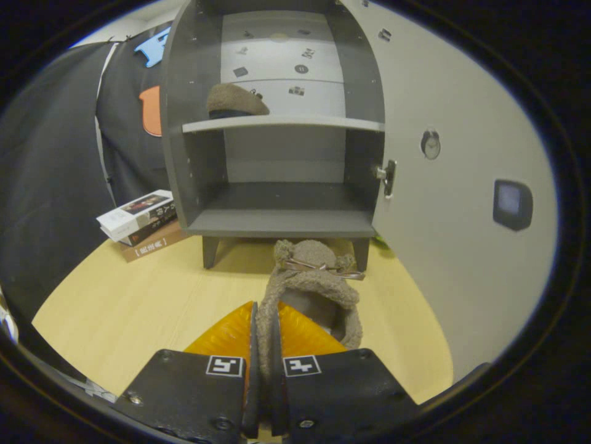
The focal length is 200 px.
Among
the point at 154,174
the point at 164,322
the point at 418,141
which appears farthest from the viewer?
the point at 154,174

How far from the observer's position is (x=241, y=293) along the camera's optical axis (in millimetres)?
345

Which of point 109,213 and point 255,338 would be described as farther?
point 109,213

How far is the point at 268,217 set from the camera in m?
0.359

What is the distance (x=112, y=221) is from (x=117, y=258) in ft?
0.407

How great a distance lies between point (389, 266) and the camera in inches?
17.00

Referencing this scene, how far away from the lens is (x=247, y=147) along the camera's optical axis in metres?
0.505

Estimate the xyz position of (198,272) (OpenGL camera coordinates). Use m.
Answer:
(-0.205, -0.124, -0.385)

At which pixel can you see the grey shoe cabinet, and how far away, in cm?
[287, 219], 35.0 cm

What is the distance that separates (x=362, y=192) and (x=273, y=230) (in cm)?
23.0

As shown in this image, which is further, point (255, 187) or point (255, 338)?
point (255, 187)

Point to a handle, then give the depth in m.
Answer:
(388, 177), 0.268 m

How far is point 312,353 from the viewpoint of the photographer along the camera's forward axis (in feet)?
0.266

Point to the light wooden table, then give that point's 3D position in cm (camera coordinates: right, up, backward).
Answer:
(140, 308), at (-28.4, -18.8, -26.0)

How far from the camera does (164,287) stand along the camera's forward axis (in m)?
0.325

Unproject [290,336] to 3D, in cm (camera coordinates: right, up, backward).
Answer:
(0.0, -7.4, -9.8)

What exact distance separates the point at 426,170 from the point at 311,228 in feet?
0.668

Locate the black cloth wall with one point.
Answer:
(46, 172)

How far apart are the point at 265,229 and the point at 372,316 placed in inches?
10.14

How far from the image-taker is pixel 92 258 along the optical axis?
35.0 centimetres

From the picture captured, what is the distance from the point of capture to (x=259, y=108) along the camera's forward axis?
355 millimetres

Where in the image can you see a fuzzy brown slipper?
[314, 280]
